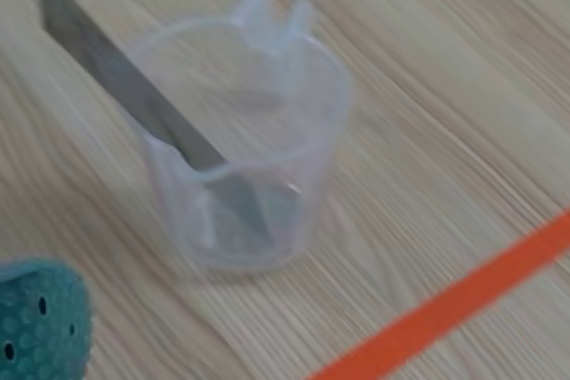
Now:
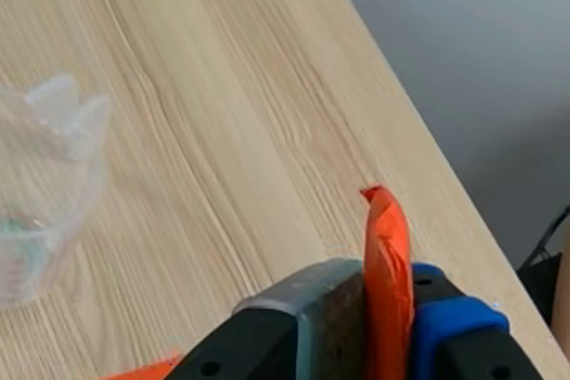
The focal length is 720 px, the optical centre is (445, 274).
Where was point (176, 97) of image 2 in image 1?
[353, 22]
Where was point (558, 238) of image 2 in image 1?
out of view
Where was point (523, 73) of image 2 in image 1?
out of view
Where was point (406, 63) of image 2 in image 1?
out of view
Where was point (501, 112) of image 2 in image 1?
out of view
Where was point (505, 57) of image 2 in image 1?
out of view
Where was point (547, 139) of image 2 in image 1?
out of view
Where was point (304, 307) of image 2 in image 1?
on the gripper
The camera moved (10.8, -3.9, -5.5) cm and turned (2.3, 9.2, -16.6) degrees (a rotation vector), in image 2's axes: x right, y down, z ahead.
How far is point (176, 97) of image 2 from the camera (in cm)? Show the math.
Same point in image 1: (353, 22)
Lens distortion: small
With the camera's turn undone = (353, 22) rotated by (-2.3, -9.2, 16.6) degrees = (310, 15)
Parallax in x = 310 − 176 = 134 px
Pixels from centre = 310 − 445 = -135 px
Depth = (focal length × move right − pixels from centre × move ahead) / parallax = (720 × 10.8 − (-135) × (-5.5)) / 134 = (7776 − 742.5) / 134 = 7033.5 / 134 = 52.5 cm
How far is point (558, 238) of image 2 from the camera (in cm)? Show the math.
Same point in image 1: out of view, so can't triangulate
Estimated depth ≈ 106.2 cm
